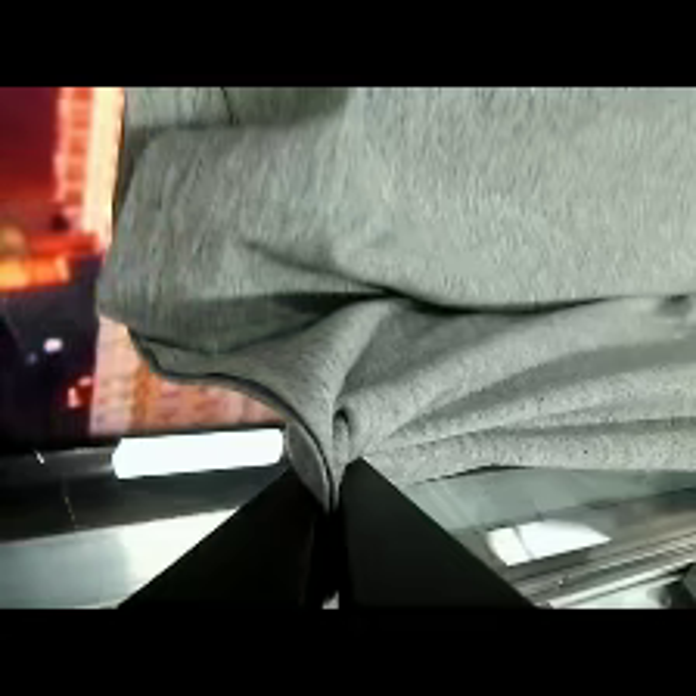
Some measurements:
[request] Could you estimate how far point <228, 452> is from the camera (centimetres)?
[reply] 28.3cm.
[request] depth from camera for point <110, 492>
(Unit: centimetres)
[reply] 26.7cm.
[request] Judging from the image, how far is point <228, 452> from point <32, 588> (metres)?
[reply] 0.087m.
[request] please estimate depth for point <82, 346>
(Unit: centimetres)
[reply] 23.1cm.
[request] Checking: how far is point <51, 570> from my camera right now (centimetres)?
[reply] 27.3cm.
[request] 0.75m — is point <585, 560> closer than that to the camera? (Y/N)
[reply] Y.
